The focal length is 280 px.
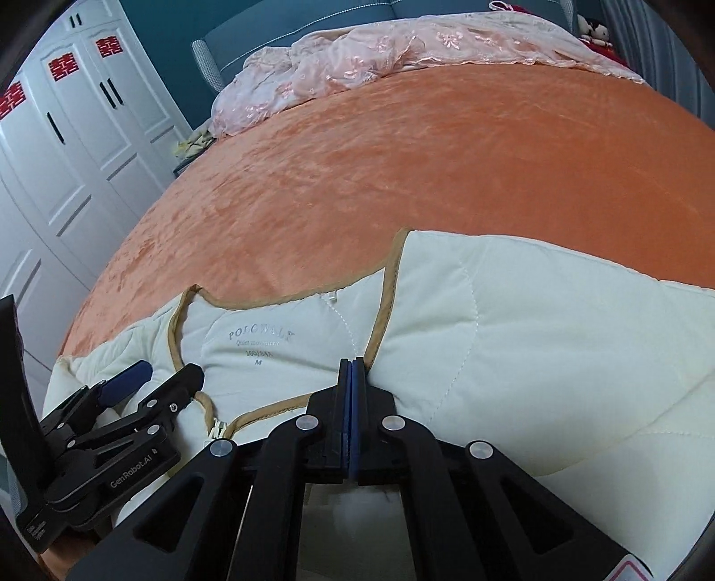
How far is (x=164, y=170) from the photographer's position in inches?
46.18

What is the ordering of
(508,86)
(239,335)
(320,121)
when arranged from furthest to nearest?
1. (320,121)
2. (508,86)
3. (239,335)

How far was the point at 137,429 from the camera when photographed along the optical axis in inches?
3.59

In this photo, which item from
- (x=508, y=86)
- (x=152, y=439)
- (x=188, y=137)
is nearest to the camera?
(x=152, y=439)

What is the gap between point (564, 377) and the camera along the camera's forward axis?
0.072m

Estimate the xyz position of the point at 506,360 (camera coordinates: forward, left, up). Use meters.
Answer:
(0.086, -0.052, -0.021)

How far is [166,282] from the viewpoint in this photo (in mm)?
237

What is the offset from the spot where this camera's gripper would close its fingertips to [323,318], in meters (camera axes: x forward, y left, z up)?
(0.004, 0.018, 0.028)

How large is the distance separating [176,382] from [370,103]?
502 millimetres

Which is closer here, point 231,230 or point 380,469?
point 380,469

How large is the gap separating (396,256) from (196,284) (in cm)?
17.3

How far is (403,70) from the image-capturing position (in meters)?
0.595

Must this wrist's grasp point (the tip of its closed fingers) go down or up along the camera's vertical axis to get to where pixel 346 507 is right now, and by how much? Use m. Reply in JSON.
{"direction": "down", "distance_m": 0.034}

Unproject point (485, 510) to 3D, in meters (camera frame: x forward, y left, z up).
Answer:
(0.043, -0.028, -0.047)

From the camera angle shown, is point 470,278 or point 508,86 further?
point 508,86

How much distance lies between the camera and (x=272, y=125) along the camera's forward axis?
1.953ft

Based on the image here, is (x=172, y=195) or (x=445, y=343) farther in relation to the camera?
(x=172, y=195)

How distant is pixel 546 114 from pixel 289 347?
13.62 inches

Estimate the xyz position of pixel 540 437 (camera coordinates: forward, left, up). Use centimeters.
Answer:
(6.6, -5.8, -4.4)

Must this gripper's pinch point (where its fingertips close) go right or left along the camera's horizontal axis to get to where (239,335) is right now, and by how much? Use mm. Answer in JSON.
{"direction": "left", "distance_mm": 67}

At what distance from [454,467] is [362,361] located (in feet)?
0.188

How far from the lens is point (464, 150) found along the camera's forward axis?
19.0 cm

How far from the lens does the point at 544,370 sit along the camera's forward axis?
0.252ft

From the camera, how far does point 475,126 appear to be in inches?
8.46

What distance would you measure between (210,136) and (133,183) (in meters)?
0.481

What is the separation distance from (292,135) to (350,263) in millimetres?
403

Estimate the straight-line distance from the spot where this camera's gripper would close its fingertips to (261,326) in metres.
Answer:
0.059
